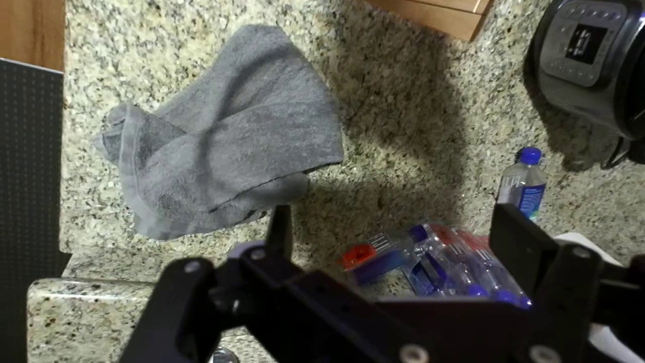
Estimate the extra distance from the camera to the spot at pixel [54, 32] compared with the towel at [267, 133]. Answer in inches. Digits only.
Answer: 26.9
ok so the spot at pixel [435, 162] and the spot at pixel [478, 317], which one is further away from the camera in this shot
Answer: spot at pixel [435, 162]
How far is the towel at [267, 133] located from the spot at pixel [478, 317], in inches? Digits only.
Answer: 16.4
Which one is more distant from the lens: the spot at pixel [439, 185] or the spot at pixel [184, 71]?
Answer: spot at pixel [439, 185]
